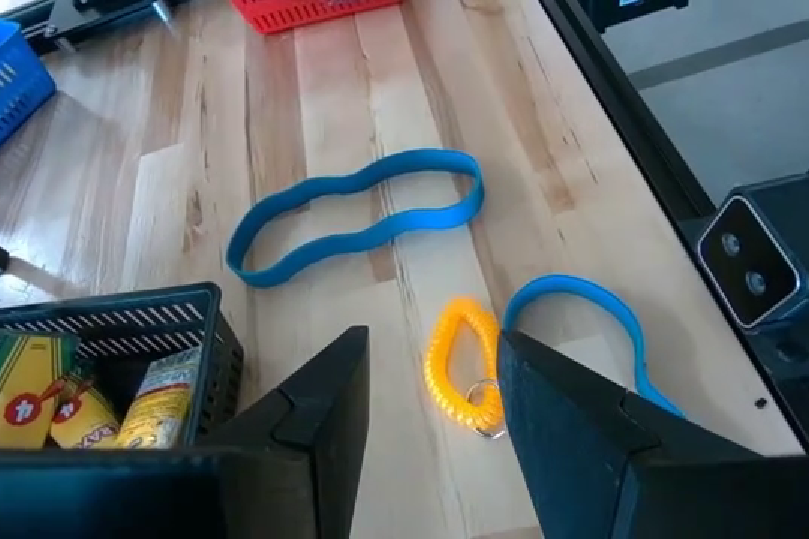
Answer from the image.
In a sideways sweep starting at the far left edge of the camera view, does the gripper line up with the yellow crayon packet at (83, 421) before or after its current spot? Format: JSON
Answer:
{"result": "before"}
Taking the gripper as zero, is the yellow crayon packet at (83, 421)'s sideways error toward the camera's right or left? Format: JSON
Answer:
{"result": "left"}
